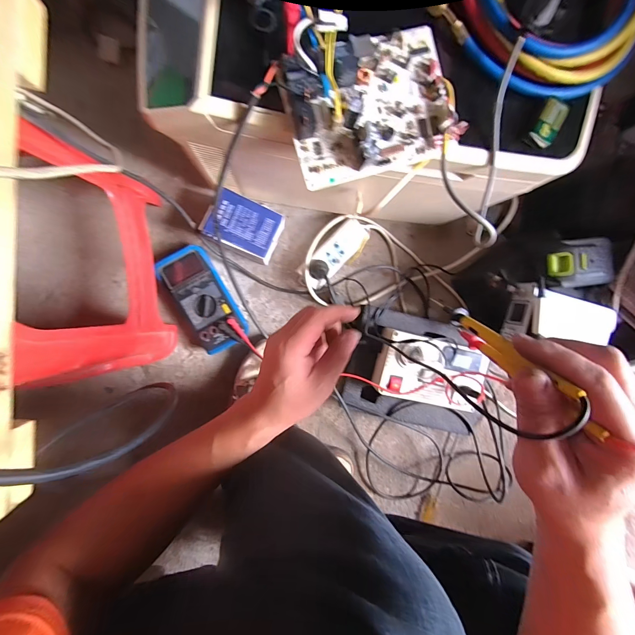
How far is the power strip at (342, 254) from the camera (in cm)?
60.8
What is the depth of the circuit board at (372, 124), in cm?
29.9
